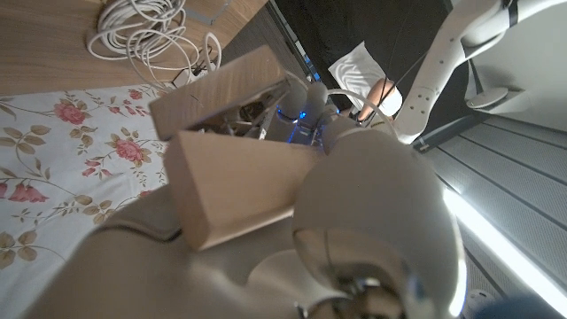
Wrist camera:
Distance of pixel [285, 41] from the lens?
1.845 m
Depth reading at pixel [213, 30]?
0.654 m
From the camera's point of view, which is nearer: pixel [509, 161] or pixel [443, 42]?
Pixel [443, 42]
